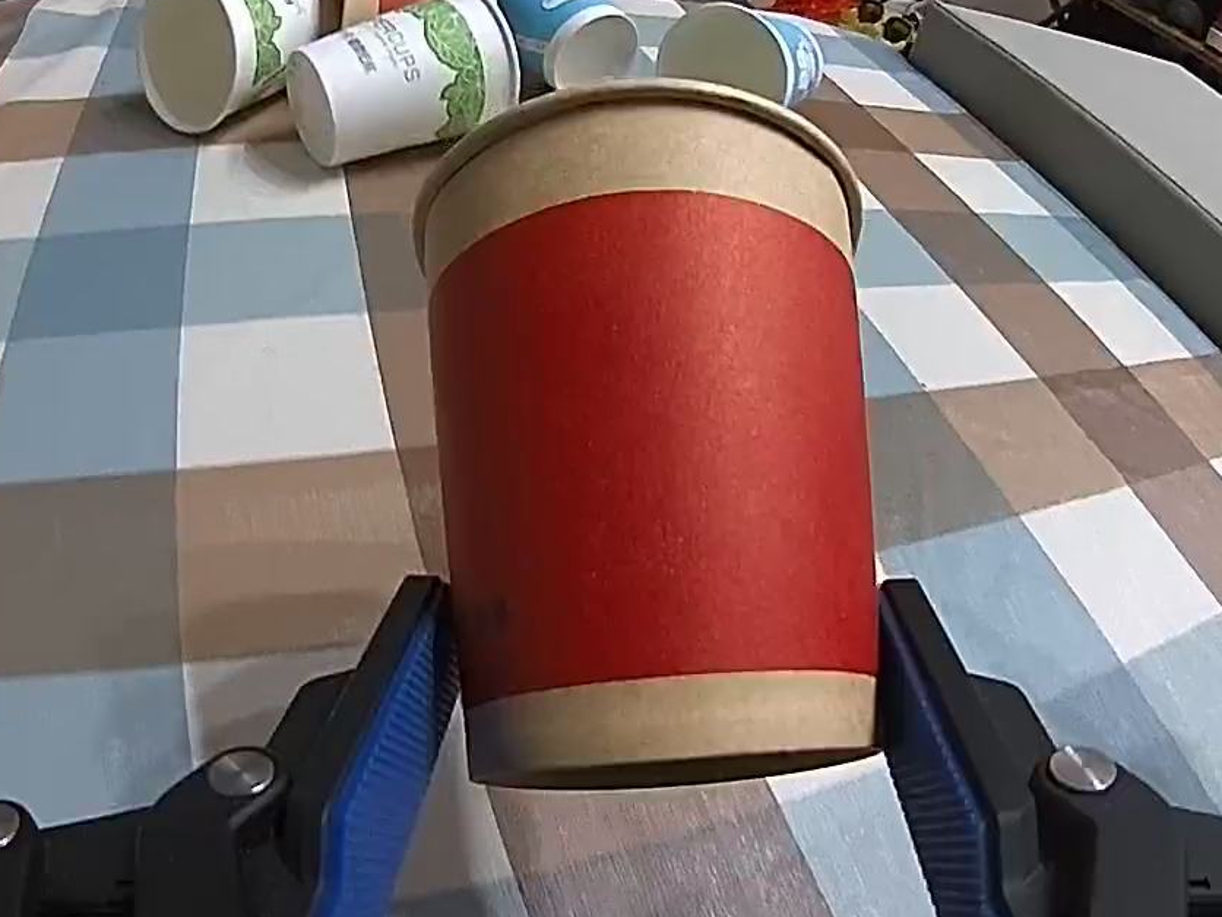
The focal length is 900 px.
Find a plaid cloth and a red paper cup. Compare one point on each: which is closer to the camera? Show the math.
Plaid cloth: at (31, 440), depth ≈ 21.1 cm
Red paper cup: at (640, 256), depth ≈ 10.5 cm
Compare the depths: 10.5 < 21.1
Closer: red paper cup
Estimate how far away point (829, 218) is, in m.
0.120
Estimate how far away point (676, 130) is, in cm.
11.1
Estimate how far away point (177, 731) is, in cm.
16.6
